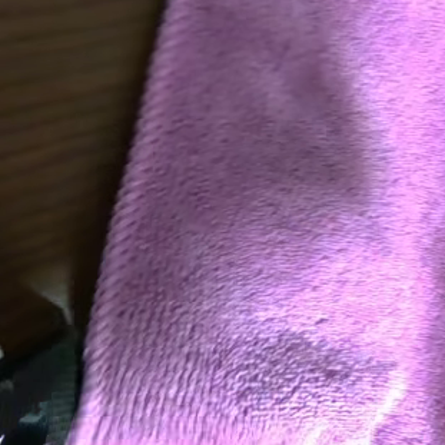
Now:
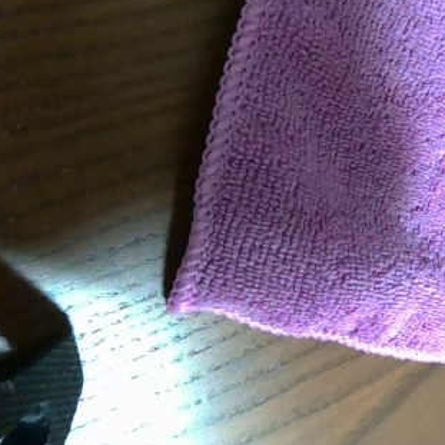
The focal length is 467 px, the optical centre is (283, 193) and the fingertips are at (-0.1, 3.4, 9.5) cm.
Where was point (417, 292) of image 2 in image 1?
[324, 410]
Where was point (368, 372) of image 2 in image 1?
out of view
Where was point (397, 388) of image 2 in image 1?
out of view
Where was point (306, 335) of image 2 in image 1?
out of view
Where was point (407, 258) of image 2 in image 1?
[311, 376]
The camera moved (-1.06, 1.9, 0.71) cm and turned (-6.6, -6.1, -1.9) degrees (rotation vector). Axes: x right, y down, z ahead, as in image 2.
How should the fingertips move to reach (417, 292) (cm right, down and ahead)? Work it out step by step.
Match in image 1: (324, 410)
Lens distortion: small
Without the rotation = (324, 410) rotated by (6.6, 6.1, 1.9) degrees = (366, 352)
Disparity in y = 352 - 292 = 60 px
Pixels from centre = 352 - 193 = 159 px
Depth = (focal length * move down - pixels from centre * move ahead) / disparity = (467 * 1.9 - 159 * 0.71) / 60 = (887.3 - 112.89) / 60 = 774.41 / 60 = 12.9 cm
Right of the camera = (x - centre x) * depth / focal length = (417 - 283) * 12.9 / 467 = 3.7 cm
Down from the camera = (y - centre y) * depth / focal length = (292 - 193) * 12.9 / 467 = 2.7 cm
From the fingertips = (right, down, depth) - fingertips = (3.7, 2.7, 12.9) - (-0.1, 3.4, 9.5) = (3.8, -0.7, 3.4) cm
Would the fingertips close on that exact spot? no
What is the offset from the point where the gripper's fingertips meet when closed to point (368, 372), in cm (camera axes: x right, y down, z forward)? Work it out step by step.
Match in image 1: out of view, so can't triangulate
Depth by eye ~ 14.3 cm
Right of the camera = (x - centre x) * depth / focal length = (368 - 283) * 14.3 / 467 = 2.6 cm
Down from the camera = (y - centre y) * depth / focal length = (372 - 193) * 14.3 / 467 = 5.5 cm
From the fingertips = (right, down, depth) - fingertips = (2.6, 5.5, 14.3) - (-0.1, 3.4, 9.5) = (2.7, 2.1, 4.8) cm
Would the fingertips close on that exact spot? no
